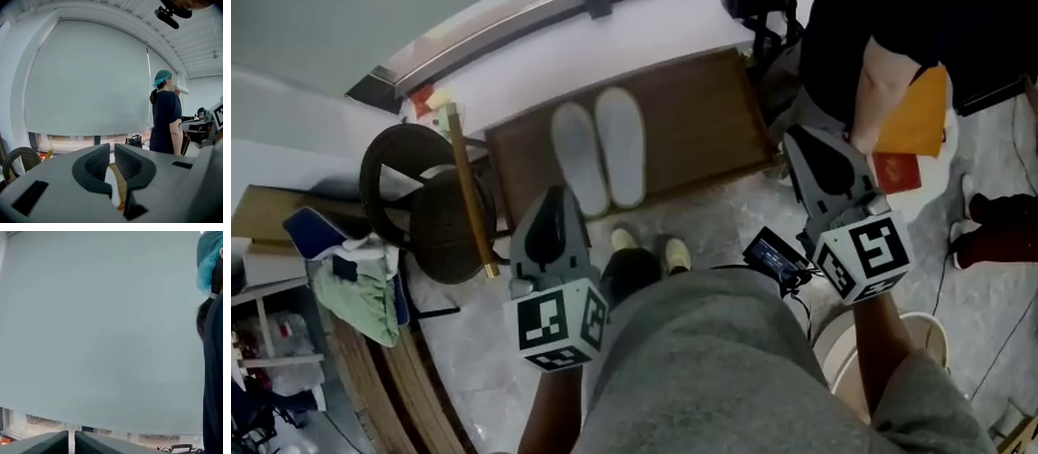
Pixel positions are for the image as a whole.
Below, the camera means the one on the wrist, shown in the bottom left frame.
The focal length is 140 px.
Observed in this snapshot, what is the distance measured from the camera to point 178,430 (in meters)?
0.652

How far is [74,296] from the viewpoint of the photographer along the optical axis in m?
0.849

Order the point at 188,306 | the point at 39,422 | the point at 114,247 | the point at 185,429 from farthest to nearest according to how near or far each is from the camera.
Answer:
the point at 39,422
the point at 114,247
the point at 188,306
the point at 185,429

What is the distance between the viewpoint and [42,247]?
0.977m

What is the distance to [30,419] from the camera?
3.538 ft

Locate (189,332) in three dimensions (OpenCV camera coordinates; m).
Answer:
(0.426, -0.064, 0.743)

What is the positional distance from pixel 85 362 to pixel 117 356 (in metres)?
0.183

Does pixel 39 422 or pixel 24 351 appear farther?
pixel 39 422

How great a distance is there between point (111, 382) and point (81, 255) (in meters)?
0.888

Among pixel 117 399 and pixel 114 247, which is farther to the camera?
pixel 114 247

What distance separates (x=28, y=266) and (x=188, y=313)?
1.211 meters

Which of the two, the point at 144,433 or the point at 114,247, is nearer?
the point at 144,433

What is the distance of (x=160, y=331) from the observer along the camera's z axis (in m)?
0.759

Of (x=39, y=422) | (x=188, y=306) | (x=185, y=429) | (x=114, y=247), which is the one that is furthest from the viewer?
(x=39, y=422)

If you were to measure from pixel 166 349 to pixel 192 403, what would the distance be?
0.322 meters

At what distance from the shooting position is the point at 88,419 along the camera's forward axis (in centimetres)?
70.6

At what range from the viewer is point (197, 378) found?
2.287ft

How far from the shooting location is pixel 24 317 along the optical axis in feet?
2.865

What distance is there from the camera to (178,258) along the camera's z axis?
32.47 inches

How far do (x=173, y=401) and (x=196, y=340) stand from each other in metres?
0.345

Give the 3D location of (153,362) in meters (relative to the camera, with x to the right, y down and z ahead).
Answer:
(0.224, 0.098, 0.733)

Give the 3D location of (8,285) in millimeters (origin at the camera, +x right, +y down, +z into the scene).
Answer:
(-862, -556, 961)

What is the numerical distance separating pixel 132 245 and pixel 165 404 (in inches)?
38.74
